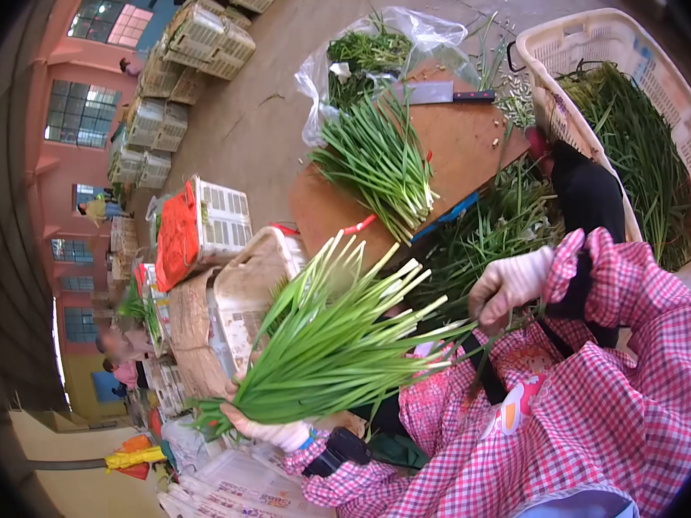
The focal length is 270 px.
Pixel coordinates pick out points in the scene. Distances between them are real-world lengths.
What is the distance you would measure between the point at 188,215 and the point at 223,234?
0.707ft

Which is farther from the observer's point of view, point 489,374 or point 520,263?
point 489,374

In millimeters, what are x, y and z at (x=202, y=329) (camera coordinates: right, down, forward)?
(-658, 329, 1069)

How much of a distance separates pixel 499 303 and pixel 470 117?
430 mm

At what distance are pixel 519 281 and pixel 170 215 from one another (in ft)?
5.170

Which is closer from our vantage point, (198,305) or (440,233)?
(440,233)

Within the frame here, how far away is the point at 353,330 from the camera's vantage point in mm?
313

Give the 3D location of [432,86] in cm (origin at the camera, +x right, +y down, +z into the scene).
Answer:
(21.5, -42.8, 53.2)

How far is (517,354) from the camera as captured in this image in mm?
340

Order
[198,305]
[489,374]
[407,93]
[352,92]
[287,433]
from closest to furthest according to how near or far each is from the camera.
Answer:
[287,433], [489,374], [407,93], [352,92], [198,305]

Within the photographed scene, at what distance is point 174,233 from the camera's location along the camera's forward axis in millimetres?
1221

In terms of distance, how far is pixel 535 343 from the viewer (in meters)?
0.339

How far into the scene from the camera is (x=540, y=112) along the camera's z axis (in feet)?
1.615

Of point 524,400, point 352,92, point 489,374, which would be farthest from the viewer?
point 352,92

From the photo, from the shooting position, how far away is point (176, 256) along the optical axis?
1.204 meters

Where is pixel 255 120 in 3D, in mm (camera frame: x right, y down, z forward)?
(-582, -888, 1482)

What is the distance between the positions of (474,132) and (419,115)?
0.484 ft

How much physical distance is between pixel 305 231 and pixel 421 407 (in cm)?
54.6

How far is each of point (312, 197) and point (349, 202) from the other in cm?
14.1

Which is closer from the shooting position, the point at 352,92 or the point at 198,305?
the point at 352,92

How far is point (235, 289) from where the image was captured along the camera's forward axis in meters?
1.005

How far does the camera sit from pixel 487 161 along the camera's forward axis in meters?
0.468

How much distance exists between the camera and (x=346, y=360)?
1.050 feet
